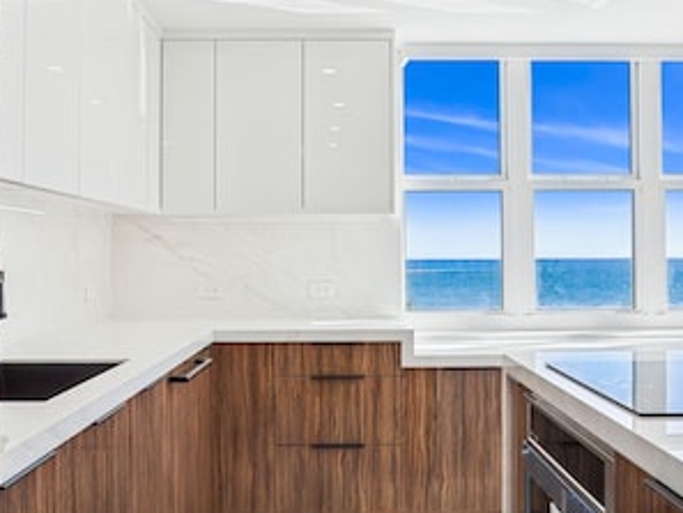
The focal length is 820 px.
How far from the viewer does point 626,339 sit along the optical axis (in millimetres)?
4193

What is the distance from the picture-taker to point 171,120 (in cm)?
400

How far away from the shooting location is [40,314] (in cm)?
322

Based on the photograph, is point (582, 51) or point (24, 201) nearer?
point (24, 201)

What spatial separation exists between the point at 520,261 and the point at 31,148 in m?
2.84

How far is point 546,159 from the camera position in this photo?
4.49 meters

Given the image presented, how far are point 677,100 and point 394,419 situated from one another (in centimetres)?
244

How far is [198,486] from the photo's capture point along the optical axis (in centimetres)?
327

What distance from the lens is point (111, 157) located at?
10.5ft

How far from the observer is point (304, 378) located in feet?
11.8

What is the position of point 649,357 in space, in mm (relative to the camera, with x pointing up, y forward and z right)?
(-268, 2165, 817)

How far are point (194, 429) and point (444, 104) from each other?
229 cm

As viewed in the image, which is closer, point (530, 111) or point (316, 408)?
point (316, 408)

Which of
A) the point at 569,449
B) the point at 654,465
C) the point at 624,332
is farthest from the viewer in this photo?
the point at 624,332

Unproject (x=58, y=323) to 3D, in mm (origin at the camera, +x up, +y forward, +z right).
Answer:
(-278, 3451, -1175)

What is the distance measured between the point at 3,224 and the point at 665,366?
2178 mm

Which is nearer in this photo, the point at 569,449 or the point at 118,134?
the point at 569,449

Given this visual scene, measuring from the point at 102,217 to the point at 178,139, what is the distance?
0.57 metres

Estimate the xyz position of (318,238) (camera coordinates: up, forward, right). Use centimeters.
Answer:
(10, 433, -12)

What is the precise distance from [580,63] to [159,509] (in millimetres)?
3261

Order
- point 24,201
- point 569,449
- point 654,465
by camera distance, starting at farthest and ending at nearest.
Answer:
point 24,201, point 569,449, point 654,465

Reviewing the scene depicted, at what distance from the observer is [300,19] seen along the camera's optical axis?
3.86 metres

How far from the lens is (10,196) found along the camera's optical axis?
9.46ft
